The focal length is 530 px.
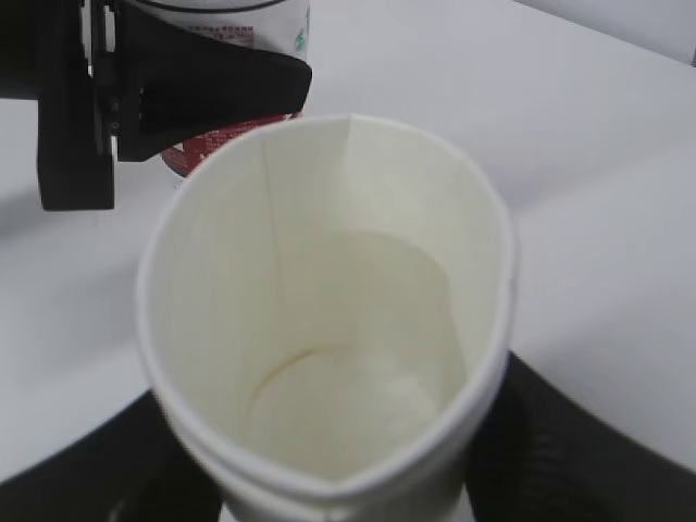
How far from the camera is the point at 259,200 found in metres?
0.116

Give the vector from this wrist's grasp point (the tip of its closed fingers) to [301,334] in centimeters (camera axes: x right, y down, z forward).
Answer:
(-1.3, 0.1, 3.2)

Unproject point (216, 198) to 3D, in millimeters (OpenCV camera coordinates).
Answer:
(-26, -8, 105)

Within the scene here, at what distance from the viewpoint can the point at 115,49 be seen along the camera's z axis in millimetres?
189

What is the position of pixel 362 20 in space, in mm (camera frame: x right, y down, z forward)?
(14, -250, 607)

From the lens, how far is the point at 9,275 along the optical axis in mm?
358

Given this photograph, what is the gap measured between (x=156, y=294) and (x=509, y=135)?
33.3 centimetres

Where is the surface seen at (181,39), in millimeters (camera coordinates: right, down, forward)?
(-62, -74, 196)

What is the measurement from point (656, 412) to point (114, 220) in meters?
0.348

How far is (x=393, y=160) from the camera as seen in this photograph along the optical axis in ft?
0.376

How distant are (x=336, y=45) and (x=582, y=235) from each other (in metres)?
0.370

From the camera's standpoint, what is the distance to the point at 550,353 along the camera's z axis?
0.238 metres

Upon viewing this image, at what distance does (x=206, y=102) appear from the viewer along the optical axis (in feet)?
0.686

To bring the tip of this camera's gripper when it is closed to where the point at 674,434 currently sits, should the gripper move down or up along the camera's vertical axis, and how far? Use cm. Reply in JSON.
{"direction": "down", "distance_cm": 4.8}

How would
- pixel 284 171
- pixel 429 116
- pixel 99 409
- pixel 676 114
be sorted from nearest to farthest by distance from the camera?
1. pixel 284 171
2. pixel 99 409
3. pixel 676 114
4. pixel 429 116

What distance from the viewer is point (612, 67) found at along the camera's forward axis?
1.371 feet

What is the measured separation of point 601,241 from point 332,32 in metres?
0.420

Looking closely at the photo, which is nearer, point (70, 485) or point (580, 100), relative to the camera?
point (70, 485)

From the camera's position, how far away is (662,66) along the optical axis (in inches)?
15.93

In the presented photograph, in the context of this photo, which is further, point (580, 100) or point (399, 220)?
point (580, 100)

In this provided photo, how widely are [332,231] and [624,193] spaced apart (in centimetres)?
24.2

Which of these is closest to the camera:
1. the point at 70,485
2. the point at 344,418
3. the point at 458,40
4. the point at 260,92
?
the point at 70,485

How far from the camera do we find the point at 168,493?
0.071 meters

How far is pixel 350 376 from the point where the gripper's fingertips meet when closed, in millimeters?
41

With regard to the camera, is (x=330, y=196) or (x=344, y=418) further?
(x=344, y=418)

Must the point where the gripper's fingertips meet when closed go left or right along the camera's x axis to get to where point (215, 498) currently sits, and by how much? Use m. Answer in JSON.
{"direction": "left", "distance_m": 0.023}

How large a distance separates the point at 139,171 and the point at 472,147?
0.866ft
